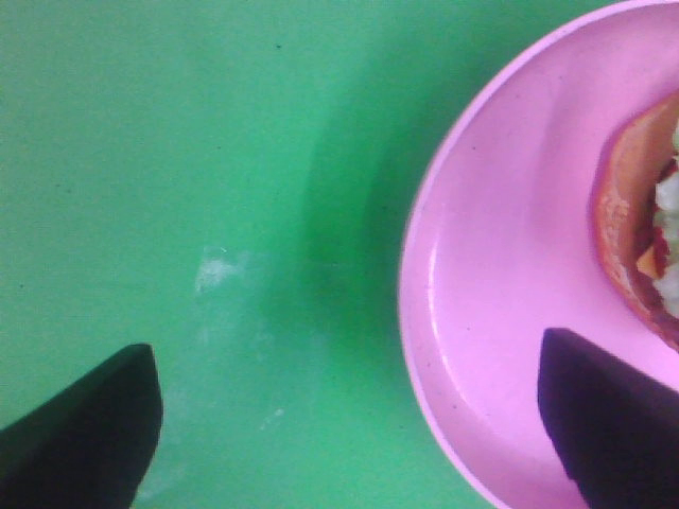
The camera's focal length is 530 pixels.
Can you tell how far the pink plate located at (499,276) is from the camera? 217 mm
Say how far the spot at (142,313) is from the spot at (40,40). 102 mm
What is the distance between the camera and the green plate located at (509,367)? I can't tell, because I don't see any green plate.
